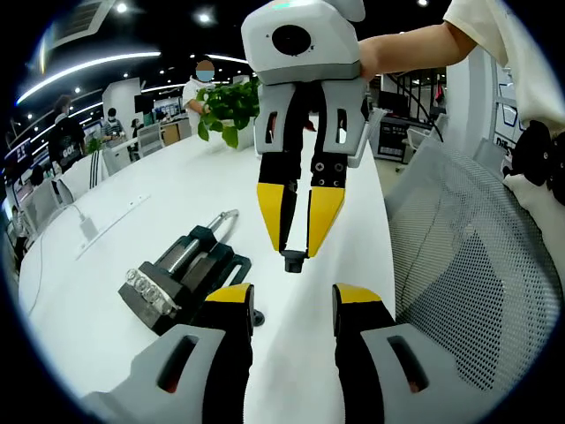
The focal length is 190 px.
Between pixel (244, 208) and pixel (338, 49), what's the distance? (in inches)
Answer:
The distance is about 12.1 in.
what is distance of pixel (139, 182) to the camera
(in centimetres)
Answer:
Estimated at 51.3 cm.
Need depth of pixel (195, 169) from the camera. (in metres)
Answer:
0.555 m, roughly.
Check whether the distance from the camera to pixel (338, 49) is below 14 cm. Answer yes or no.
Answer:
yes
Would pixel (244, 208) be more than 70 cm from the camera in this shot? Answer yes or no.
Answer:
no
